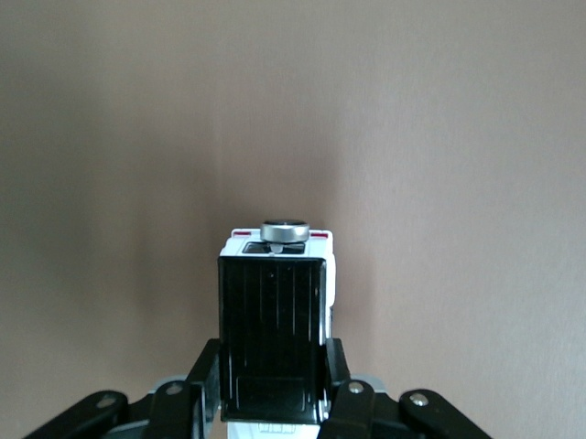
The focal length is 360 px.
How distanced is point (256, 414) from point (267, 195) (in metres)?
0.099

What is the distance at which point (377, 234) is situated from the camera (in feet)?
0.587

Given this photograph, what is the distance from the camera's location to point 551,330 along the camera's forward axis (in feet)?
0.589

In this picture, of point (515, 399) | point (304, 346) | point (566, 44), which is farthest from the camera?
point (515, 399)

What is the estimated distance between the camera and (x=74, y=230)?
0.187m

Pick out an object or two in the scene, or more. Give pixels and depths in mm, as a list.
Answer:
- white jeep toy [276, 303]: 135 mm

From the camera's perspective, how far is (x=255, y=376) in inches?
5.41

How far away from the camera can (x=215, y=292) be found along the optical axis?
187 mm

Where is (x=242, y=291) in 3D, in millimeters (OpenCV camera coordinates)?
(-21, 26, 136)

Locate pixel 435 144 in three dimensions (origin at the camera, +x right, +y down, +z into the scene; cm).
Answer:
(6.8, -3.8, 17.2)

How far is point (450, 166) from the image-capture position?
0.568ft

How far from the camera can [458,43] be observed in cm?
16.6

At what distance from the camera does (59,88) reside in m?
0.179

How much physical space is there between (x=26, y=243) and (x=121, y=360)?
3.22 inches

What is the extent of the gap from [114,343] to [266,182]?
0.401 ft

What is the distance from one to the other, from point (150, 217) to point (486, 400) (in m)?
0.201

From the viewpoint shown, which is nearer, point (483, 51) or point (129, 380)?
point (483, 51)

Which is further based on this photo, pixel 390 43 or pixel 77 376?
pixel 77 376
